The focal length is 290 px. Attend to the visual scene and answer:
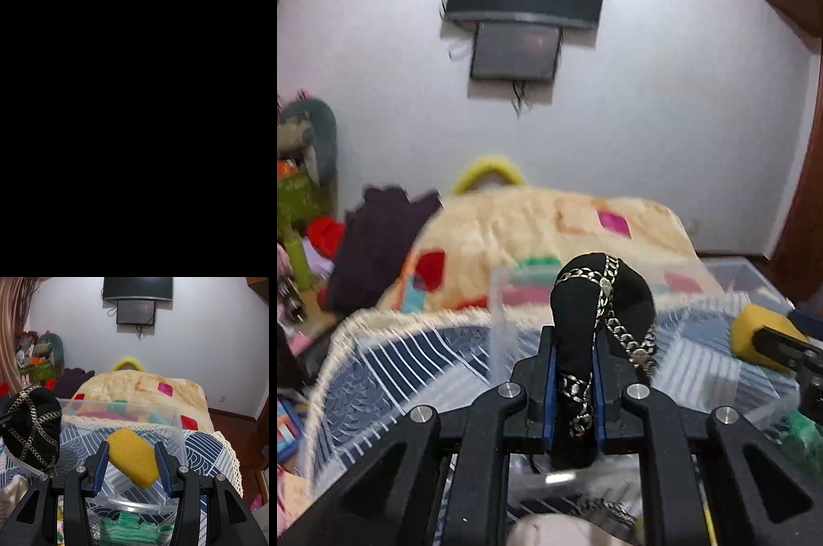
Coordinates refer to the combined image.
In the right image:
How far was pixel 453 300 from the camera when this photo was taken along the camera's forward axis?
0.51m

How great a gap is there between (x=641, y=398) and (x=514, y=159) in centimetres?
142.4

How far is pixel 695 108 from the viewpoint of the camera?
1259mm

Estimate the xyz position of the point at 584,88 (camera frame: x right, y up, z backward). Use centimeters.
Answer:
(15.3, 88.6, -118.2)

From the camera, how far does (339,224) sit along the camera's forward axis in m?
0.77

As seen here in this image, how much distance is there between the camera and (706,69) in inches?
44.23

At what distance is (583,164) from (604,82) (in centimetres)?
44.2

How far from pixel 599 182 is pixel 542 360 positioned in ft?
4.89

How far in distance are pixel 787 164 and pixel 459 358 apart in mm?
2366

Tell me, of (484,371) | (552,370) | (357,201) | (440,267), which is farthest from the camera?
(357,201)

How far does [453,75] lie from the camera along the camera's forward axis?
1.07 metres

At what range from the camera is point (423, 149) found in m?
1.25

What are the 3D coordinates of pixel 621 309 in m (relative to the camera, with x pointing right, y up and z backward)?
(0.032, -0.017, -0.128)

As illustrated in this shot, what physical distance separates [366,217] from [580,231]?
0.50 metres

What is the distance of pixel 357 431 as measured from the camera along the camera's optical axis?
0.16 m

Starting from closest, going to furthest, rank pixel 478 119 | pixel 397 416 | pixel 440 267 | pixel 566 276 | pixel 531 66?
pixel 566 276, pixel 397 416, pixel 440 267, pixel 531 66, pixel 478 119

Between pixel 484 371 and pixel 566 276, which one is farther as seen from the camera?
pixel 484 371

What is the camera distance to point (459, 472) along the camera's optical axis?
4.9 centimetres

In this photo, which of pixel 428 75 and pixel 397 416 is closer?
pixel 397 416

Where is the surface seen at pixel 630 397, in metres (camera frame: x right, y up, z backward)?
(0.022, -0.036, -0.075)

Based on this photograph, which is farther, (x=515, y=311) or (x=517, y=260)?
(x=517, y=260)

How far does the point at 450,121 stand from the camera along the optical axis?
1.20 metres

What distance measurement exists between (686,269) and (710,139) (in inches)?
61.95
